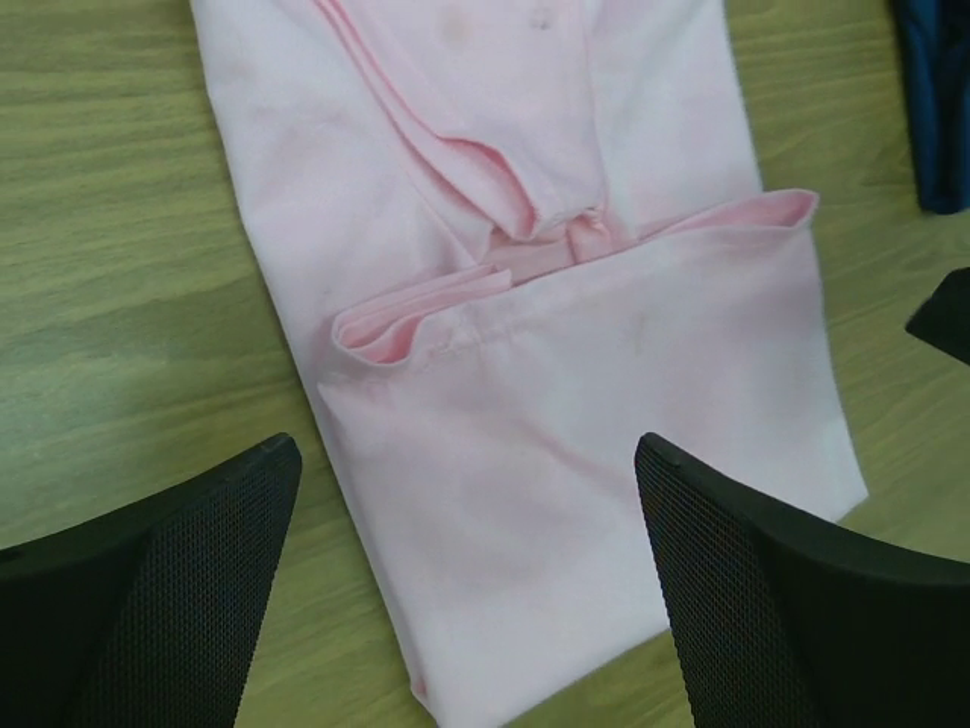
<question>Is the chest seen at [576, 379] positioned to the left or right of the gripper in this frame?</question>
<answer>right</answer>
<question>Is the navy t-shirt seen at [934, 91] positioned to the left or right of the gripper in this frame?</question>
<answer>right</answer>
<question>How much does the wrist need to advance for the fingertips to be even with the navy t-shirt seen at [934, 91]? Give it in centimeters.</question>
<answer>28.0</answer>
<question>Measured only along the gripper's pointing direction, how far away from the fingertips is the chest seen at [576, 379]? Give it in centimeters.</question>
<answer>8.9</answer>
